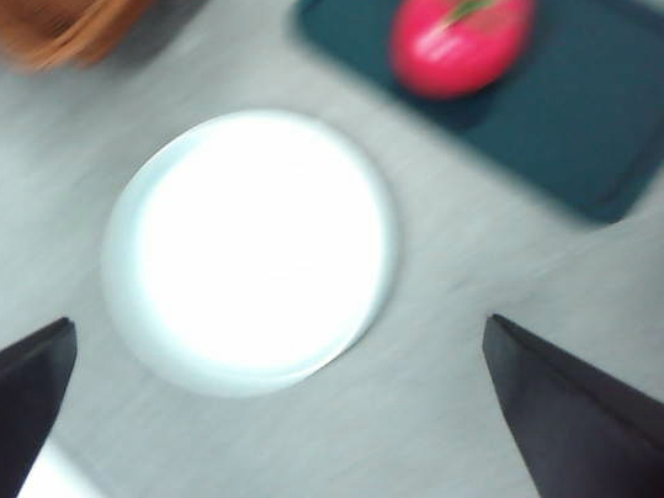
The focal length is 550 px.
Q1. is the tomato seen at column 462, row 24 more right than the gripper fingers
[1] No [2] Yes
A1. 2

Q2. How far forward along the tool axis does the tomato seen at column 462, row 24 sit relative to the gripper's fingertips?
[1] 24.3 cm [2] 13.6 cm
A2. 1

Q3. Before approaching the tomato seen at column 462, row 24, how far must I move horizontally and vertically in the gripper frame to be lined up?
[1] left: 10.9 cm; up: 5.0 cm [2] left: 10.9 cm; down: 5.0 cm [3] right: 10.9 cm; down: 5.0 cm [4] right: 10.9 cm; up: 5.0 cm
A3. 4

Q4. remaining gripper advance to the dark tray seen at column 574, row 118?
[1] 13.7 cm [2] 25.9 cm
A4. 2

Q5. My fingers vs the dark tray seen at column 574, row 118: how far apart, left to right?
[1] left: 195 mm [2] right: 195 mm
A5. 2

